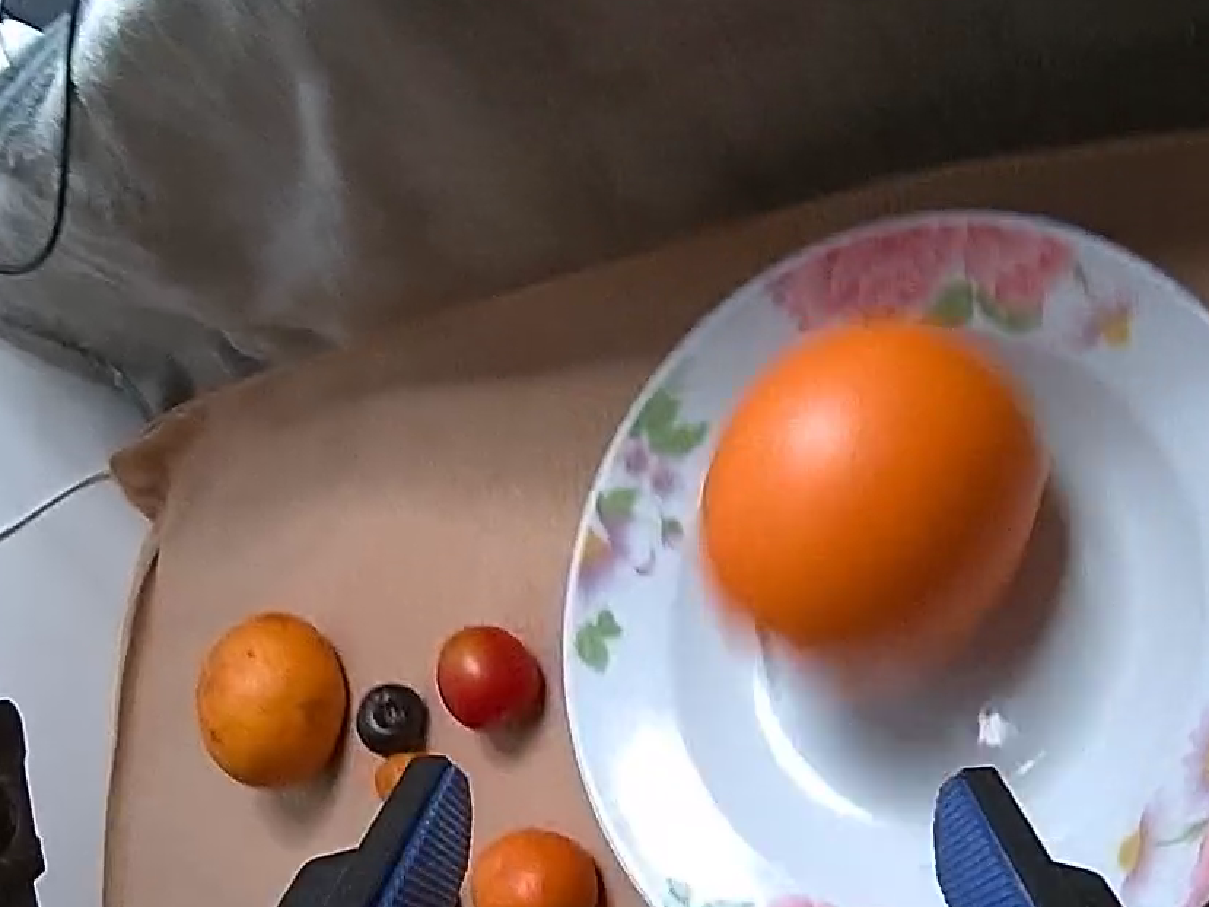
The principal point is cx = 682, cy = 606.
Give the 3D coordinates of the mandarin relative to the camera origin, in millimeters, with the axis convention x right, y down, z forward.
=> -41, 90, 227
